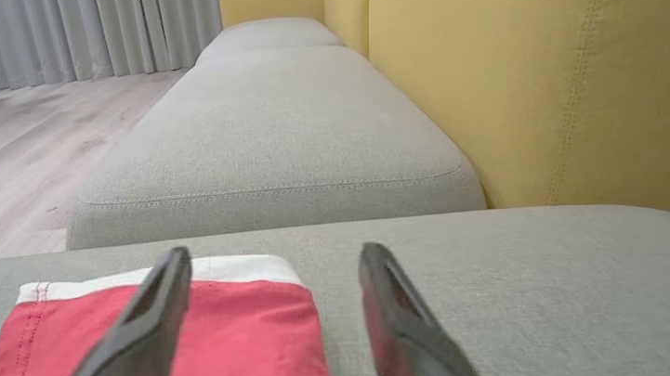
The real-world distance between the spot at pixel (410,15) and the spot at pixel (506,100) is approximately 19.4 inches.
The distance separating the spot at pixel (500,355) and the spot at pixel (345,83) is roughly 30.4 inches.
The depth of the spot at pixel (31,296) is 9.1 inches.
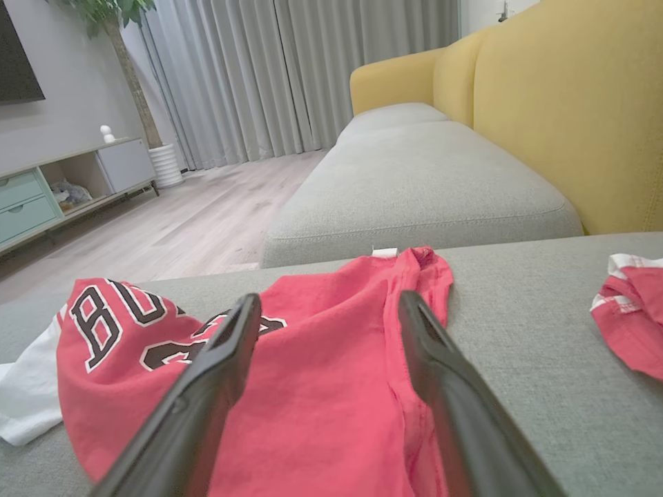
The real-world distance between the spot at pixel (332,322) and the spot at pixel (219,418) is approximately 6.4 inches.
The distance separating the spot at pixel (381,177) and the spot at pixel (12,265) is roughly 91.2 inches.
The depth of the spot at pixel (192,426) is 2.5 inches.
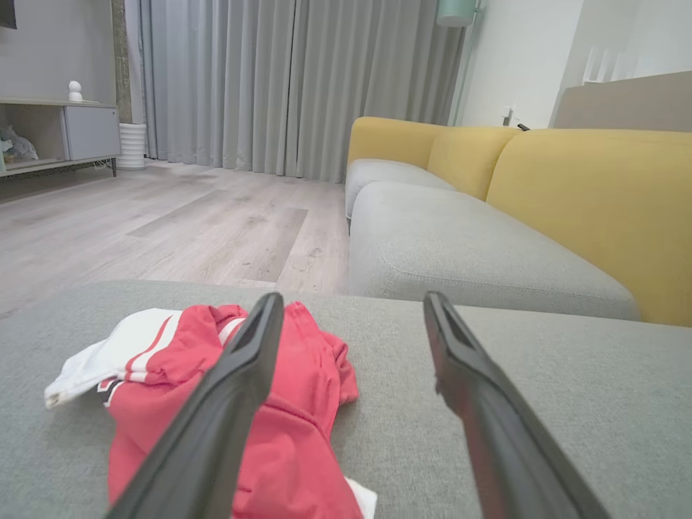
The real-world distance between the spot at pixel (202,336) and the spot at pixel (390,139) is approximately 109.4 inches.
The distance separating the spot at pixel (320,107) and the spot at pixel (665,166) is roughly 121.5 inches.
The depth of the spot at pixel (627,162) is 33.5 inches.
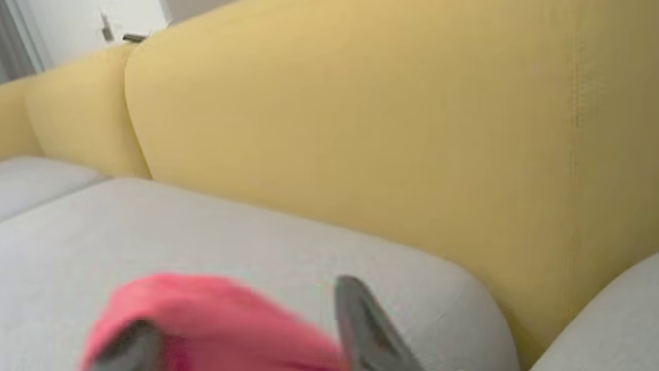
The real-world distance between the spot at pixel (187,79) and the spot at pixel (618,88) is approximately 29.4 inches.
The distance separating the spot at pixel (86,50) and the spot at pixel (406,260) is roughly 79.4 inches.
The depth of the spot at pixel (483,140) is 22.3 inches.
